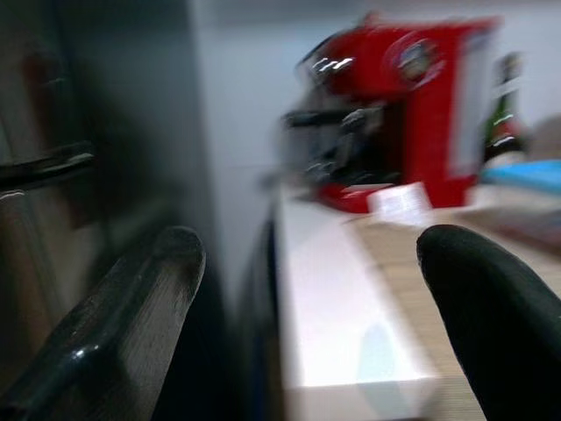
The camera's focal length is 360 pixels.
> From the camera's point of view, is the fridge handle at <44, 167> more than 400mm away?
no
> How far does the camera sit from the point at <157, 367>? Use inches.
The camera is 2.8in from the point at <157, 367>.
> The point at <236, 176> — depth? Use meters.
About 0.800m.
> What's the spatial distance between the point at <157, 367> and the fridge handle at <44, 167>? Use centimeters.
17.9cm or so.
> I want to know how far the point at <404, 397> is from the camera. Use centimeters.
Roughly 23.1cm.
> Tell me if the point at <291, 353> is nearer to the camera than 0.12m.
no
